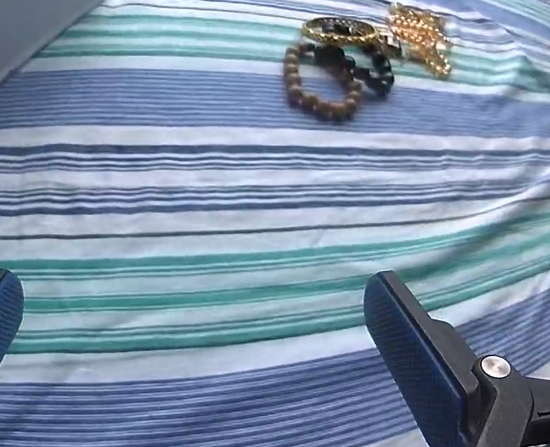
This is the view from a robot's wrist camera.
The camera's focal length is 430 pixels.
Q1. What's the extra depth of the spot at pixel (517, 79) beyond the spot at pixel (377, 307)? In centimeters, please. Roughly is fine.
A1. 31 centimeters

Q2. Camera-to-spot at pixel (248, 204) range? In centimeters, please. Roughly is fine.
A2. 25 centimeters

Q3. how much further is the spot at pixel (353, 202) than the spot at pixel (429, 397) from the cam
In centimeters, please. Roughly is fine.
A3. 19 centimeters

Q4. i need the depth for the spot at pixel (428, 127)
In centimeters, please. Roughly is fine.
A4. 34 centimeters

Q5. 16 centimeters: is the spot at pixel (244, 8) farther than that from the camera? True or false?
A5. True

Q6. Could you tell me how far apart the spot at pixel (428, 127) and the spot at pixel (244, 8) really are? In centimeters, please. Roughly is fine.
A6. 19 centimeters

